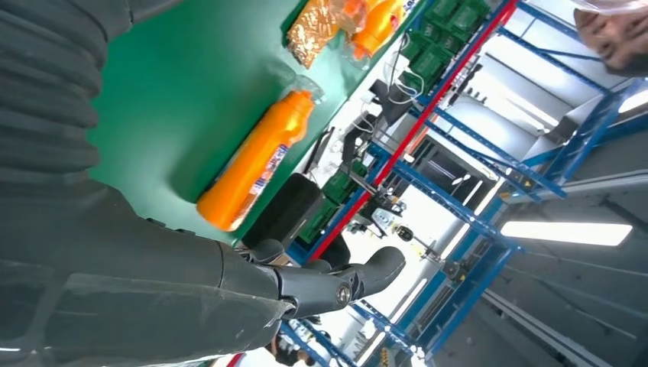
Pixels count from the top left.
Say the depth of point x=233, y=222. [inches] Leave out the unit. 22.1
